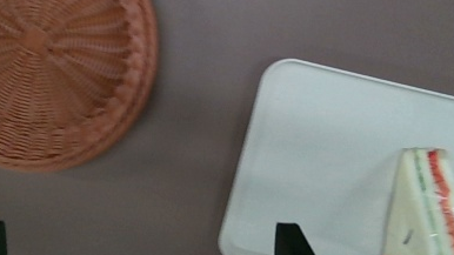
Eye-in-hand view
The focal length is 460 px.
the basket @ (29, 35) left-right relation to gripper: left
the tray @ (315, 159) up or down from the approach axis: down
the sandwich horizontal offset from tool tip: right 290 millimetres
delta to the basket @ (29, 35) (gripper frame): left 161 millimetres / up 43 millimetres / forward 387 millimetres
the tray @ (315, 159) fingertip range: 420 millimetres
